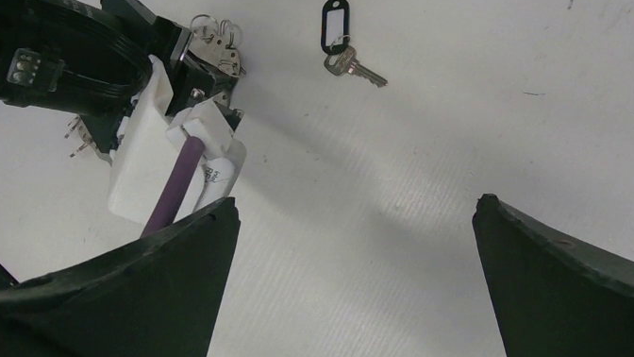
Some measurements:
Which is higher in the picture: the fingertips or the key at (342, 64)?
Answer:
the key at (342, 64)
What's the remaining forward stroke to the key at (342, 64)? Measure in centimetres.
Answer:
~17 cm
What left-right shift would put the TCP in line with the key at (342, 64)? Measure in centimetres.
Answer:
1 cm left
